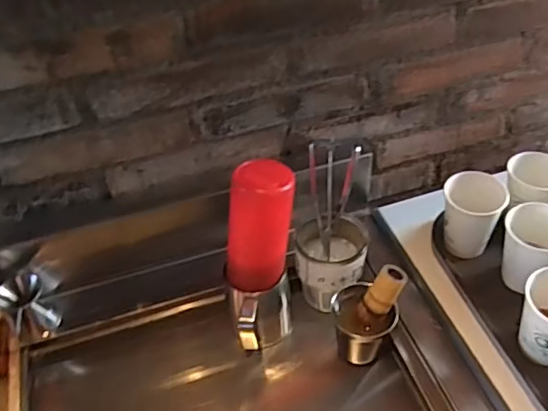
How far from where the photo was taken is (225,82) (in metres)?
0.665

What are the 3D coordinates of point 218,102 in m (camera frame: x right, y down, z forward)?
(-0.067, -0.125, 0.681)

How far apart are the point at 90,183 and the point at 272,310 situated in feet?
0.892

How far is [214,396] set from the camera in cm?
64.7

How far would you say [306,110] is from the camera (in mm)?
721

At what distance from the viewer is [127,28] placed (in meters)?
0.581

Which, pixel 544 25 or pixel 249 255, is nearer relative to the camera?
pixel 249 255

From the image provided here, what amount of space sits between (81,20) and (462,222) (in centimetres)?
47.9

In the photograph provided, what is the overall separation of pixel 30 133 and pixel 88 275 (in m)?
0.225

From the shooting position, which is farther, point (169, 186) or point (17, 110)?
point (169, 186)

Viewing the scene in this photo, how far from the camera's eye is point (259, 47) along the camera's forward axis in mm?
647

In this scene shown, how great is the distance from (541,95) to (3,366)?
81.1 centimetres

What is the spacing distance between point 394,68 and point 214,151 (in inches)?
10.14

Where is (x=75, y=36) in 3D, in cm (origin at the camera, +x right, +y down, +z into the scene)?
(-20.0, -17.1, 58.0)

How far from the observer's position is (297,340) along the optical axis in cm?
70.6

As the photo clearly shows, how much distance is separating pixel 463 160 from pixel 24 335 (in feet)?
2.191

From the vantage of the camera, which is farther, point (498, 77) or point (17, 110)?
point (498, 77)

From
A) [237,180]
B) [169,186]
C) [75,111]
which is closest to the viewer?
[237,180]

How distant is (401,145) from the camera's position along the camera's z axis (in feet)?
2.674

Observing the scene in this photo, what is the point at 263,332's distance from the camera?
69.4cm

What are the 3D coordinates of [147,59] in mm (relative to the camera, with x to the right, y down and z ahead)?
(-136, -157, 613)

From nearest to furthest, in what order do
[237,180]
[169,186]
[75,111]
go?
[237,180] < [75,111] < [169,186]

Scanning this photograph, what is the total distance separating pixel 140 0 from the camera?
1.869 ft
